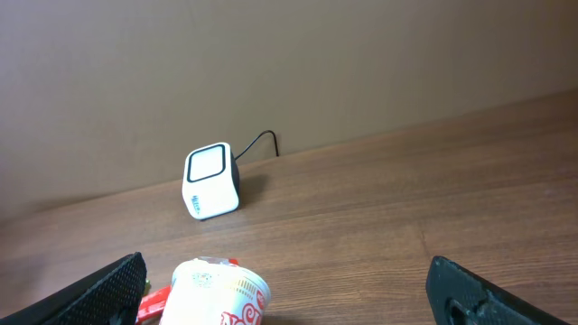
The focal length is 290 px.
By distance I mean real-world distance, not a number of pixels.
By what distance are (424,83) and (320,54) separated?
0.675ft

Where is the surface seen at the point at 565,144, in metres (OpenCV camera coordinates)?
(0.385, -0.023, 0.400)

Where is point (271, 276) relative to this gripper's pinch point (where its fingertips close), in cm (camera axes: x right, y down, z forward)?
(-1.7, 10.1, 24.9)

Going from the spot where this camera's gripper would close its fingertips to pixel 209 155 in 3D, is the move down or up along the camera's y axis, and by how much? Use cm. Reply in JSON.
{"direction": "up", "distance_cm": 4.5}

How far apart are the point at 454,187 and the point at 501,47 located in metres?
0.30

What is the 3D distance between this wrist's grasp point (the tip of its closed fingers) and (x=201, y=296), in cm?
17.4

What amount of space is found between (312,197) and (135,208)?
0.40m

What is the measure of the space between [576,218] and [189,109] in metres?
0.62

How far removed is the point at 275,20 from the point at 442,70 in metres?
0.32

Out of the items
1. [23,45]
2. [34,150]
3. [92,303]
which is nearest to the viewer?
[92,303]

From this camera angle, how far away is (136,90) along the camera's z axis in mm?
607

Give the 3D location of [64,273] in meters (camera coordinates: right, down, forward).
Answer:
(-0.366, 0.186, 0.479)

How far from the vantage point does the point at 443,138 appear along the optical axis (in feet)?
1.67

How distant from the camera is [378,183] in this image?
44.8 cm

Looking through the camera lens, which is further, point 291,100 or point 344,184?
point 291,100

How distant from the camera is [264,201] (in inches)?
19.64

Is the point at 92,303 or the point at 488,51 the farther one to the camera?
the point at 488,51

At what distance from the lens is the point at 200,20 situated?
1.744ft

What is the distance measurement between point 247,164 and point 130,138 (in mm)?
275

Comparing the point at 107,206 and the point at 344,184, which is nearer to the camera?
the point at 344,184

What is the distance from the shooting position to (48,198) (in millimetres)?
767

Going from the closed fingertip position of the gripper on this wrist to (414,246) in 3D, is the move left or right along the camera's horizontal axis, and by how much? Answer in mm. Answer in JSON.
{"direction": "right", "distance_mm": 142}

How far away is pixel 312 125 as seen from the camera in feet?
2.00

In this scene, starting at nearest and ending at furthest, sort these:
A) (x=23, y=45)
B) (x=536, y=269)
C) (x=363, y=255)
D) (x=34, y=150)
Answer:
(x=536, y=269) < (x=363, y=255) < (x=23, y=45) < (x=34, y=150)

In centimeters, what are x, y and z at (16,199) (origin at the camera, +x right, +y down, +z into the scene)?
(-72.3, 10.3, 77.9)

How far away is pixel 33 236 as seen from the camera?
0.66 m

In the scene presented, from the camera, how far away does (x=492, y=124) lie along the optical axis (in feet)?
1.66
